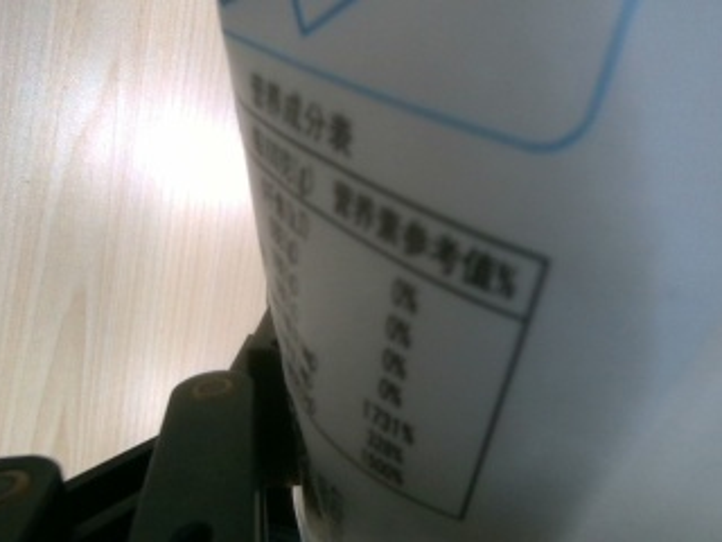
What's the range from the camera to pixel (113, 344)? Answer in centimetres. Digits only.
22.2
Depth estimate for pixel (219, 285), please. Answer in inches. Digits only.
13.0
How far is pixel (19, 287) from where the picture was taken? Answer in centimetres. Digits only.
16.3
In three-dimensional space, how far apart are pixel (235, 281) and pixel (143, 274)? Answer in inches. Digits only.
5.1
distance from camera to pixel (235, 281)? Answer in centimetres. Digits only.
36.3
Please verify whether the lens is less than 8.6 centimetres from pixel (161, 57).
No.
